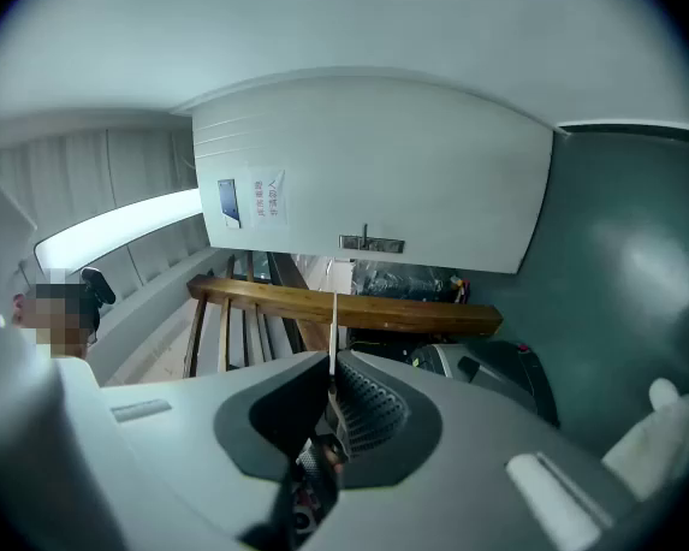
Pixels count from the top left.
> how far is it the spot at column 309, row 138 to the distant handle near column 372, row 246
A rough figure will do.
24 in
> Estimate depth: the distant handle near column 372, row 246. A rough figure will do.
37 in
> At what distance from the camera does the spot at column 306, row 303 appear? A rough figure will do.
44 in
> Give me the difference in range between the spot at column 401, row 345 and the spot at column 397, row 117, the first being farther. A rough figure will do.
42 in
> The spot at column 401, row 345 and the spot at column 420, row 218: distance? A rough figure will do.
51 in
> Which is closest to the camera between the spot at column 215, row 195 and the spot at column 241, row 323?
the spot at column 215, row 195
> what depth is the spot at column 420, row 218 at
A rough figure will do.
33 in
